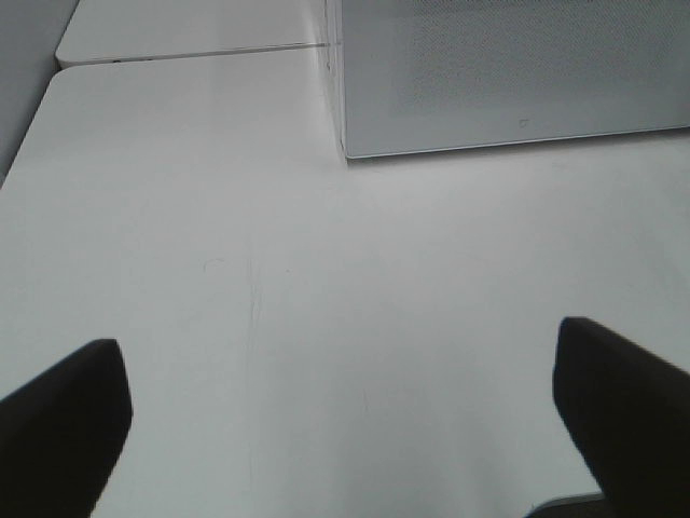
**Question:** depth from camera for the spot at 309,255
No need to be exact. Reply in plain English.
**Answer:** Seen from the camera, the spot at 309,255 lies at a depth of 461 millimetres.

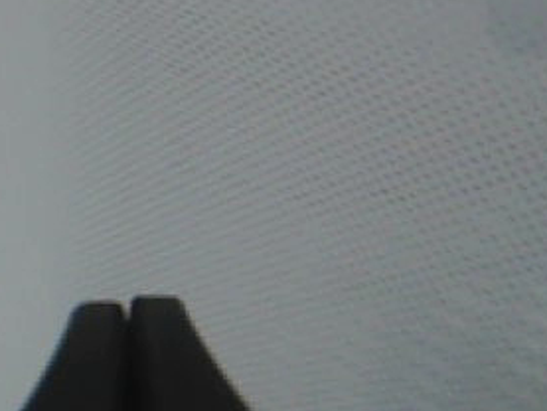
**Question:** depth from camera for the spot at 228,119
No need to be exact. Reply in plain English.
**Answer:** Seen from the camera, the spot at 228,119 lies at a depth of 191 millimetres.

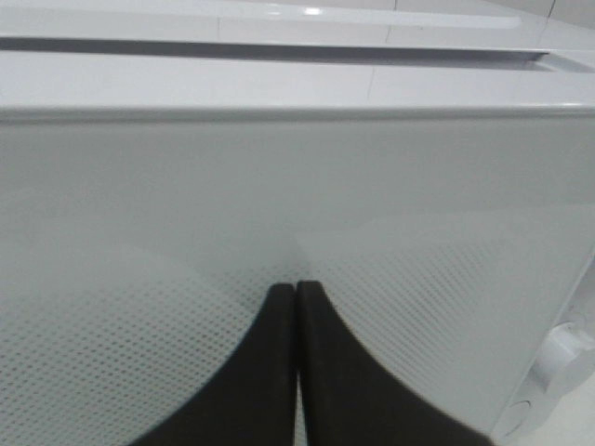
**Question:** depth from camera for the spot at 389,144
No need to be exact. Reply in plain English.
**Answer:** Seen from the camera, the spot at 389,144 lies at a depth of 112 millimetres.

